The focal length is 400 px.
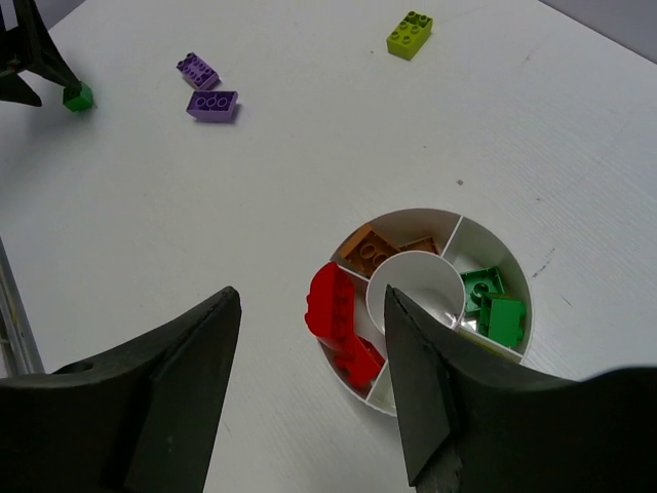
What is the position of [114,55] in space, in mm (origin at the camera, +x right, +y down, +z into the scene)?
(-334, -306, 619)

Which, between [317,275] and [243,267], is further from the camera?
[243,267]

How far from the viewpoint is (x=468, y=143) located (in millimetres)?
411

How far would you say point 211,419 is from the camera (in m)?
0.115

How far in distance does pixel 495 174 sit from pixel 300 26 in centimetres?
33.3

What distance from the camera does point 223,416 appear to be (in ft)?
1.251

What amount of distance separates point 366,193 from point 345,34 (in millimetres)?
232

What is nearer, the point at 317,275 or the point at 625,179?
the point at 317,275

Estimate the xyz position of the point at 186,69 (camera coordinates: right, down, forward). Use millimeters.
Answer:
(-191, -246, 536)

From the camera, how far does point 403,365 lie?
0.114m

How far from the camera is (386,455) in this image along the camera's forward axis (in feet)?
1.096

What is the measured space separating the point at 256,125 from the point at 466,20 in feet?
0.909

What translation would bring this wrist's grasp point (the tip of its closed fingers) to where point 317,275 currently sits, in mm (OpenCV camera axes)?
(-2, 0, 145)

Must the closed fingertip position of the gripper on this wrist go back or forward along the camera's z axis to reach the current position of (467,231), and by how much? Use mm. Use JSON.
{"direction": "forward", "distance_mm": 148}

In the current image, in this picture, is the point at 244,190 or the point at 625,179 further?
the point at 244,190

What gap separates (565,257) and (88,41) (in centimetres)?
75.7

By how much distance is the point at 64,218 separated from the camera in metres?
0.529

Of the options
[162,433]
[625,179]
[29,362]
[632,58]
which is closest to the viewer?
[162,433]

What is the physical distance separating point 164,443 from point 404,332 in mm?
65

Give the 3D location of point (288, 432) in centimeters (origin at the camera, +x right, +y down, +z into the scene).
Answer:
(-3.6, 16.2, 36.0)

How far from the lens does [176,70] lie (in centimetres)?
56.8

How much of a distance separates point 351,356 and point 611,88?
14.51 inches

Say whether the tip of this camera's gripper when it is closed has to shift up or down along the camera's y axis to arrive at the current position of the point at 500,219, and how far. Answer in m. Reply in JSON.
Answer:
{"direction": "up", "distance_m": 0.048}

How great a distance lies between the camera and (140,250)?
476 mm

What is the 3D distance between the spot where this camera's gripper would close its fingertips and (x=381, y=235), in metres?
0.158

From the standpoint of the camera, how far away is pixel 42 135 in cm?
60.1

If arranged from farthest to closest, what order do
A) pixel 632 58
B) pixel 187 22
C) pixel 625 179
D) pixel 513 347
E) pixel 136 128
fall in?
pixel 187 22, pixel 136 128, pixel 632 58, pixel 625 179, pixel 513 347
